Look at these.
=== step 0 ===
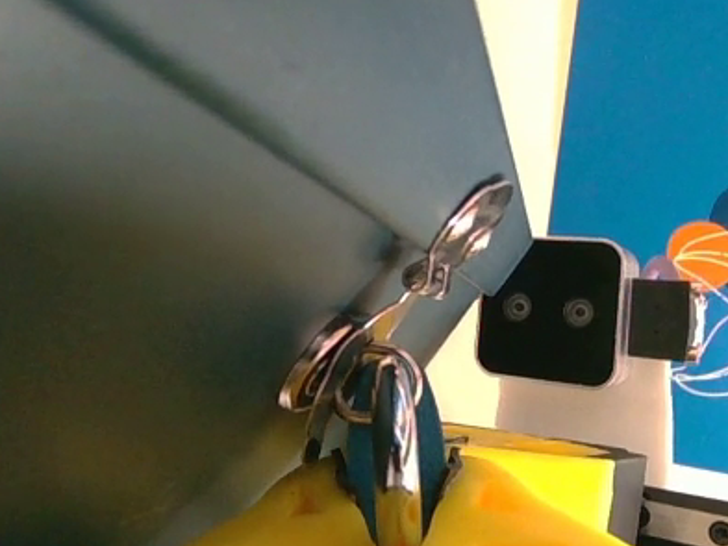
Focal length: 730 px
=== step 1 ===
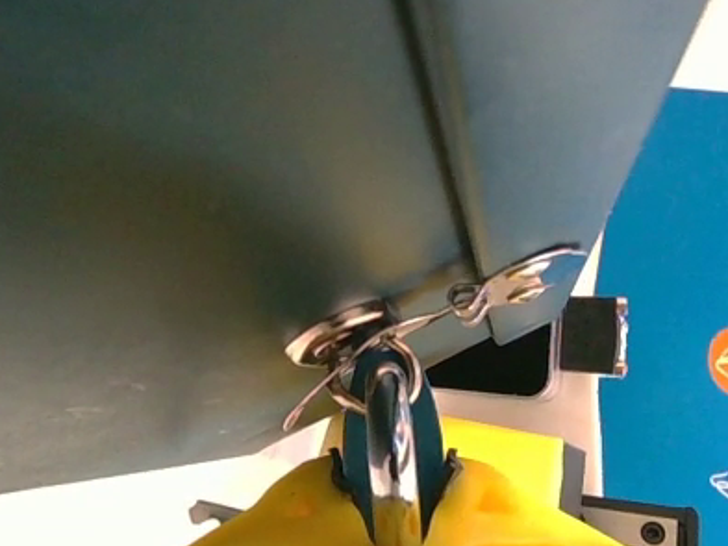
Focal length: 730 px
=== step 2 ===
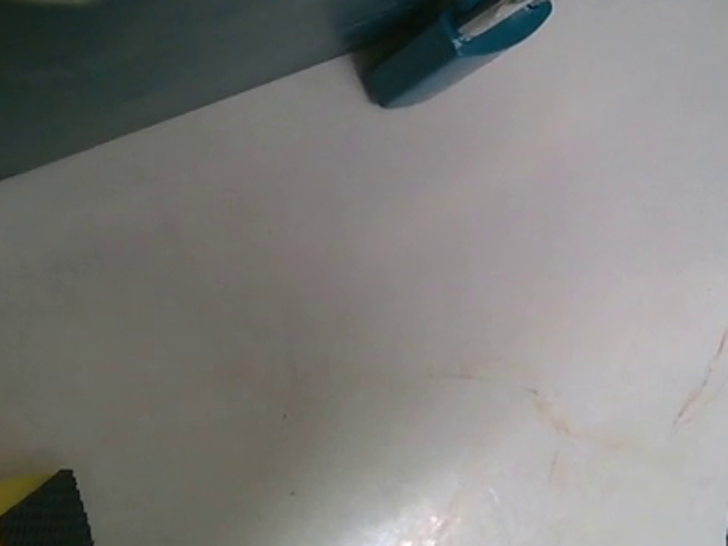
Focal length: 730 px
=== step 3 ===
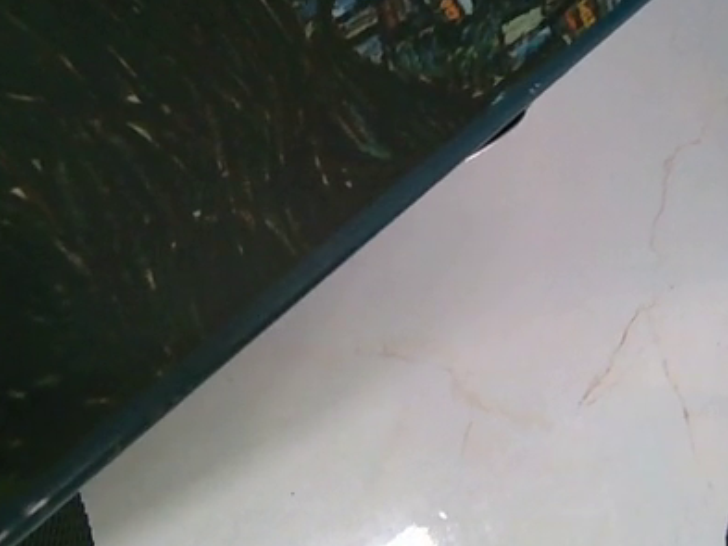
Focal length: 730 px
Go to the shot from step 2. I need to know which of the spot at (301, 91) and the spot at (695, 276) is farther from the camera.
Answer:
The spot at (695, 276).
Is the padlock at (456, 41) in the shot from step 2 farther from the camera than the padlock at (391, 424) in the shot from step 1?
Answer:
Yes.
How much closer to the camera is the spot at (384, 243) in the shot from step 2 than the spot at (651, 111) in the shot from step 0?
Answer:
486mm.
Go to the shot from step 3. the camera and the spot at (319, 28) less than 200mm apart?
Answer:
Yes.
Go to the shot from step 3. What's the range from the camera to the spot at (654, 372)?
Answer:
208mm.
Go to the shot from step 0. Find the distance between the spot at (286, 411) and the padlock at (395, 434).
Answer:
16mm.
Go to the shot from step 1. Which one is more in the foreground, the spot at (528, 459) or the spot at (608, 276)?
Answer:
The spot at (528, 459).
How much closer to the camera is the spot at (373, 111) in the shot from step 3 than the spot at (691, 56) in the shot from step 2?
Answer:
105mm.
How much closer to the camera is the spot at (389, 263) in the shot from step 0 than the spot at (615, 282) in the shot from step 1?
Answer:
568mm.
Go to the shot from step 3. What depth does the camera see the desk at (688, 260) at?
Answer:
223mm.
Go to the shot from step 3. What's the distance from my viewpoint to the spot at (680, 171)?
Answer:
226mm.
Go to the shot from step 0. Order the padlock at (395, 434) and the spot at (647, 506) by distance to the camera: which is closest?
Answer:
The padlock at (395, 434).
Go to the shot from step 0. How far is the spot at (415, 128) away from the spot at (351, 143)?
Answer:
10mm.
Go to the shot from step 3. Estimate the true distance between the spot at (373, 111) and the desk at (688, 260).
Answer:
181mm.
